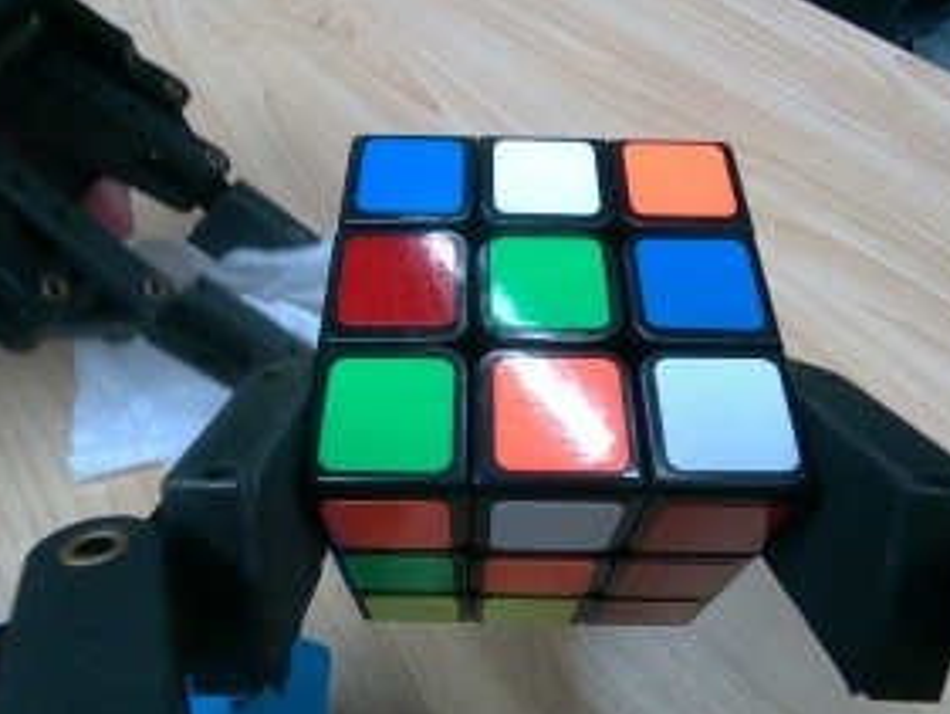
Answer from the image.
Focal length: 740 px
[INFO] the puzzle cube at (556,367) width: 4.9 cm
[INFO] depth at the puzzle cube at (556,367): 7.7 cm
